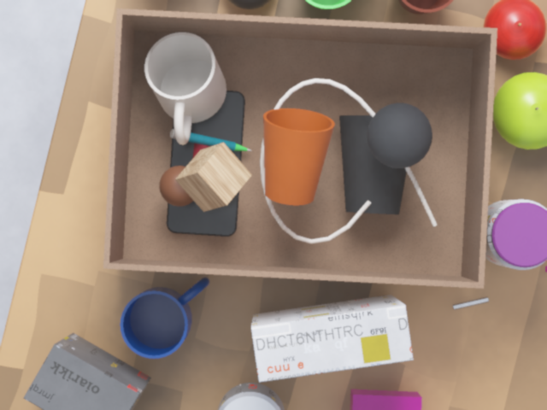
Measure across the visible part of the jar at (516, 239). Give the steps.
Real span ≈ 6.9 cm
Edge pixels: (516, 200), (516, 268)
Apparent span = 268 - 200 = 68 px
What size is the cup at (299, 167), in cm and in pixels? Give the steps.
Real span ≈ 10.2 cm
Edge pixels: (299, 109), (299, 204)
Apparent span = 204 - 109 = 95 px
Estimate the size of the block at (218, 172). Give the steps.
Real span ≈ 6.3 cm
Edge pixels: (191, 197), (236, 157)
Apparent span = √((236 - 191)² + (197 - 157)²) = 60 px
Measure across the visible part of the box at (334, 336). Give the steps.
Real span ≈ 15.0 cm
Edge pixels: (255, 348), (408, 326)
Apparent span = √((408 - 255)² + (348 - 326)²) = 155 px
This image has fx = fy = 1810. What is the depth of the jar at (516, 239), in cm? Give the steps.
Distance = focal length · real span / apparent span = 1810 · 6.9 / 68 = 183.7 cm
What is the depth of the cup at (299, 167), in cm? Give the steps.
Distance = focal length · real span / apparent span = 1810 · 10.2 / 95 = 194.3 cm
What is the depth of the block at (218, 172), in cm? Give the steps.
Distance = focal length · real span / apparent span = 1810 · 6.3 / 60 = 190.1 cm
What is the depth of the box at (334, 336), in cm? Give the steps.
Distance = focal length · real span / apparent span = 1810 · 15.0 / 155 = 175.2 cm
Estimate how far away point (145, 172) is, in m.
1.974
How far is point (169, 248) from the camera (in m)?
1.974
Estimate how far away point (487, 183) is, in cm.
180.7
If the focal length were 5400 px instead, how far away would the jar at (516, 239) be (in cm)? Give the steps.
Distance = focal length · real span / apparent span = 5400 · 6.9 / 68 = 547.9 cm
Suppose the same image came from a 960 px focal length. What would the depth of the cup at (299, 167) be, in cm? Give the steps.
Distance = focal length · real span / apparent span = 960 · 10.2 / 95 = 103.1 cm
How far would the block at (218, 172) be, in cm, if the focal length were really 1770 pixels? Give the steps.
Distance = focal length · real span / apparent span = 1770 · 6.3 / 60 = 185.8 cm
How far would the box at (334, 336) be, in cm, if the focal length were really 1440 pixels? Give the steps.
Distance = focal length · real span / apparent span = 1440 · 15.0 / 155 = 139.4 cm
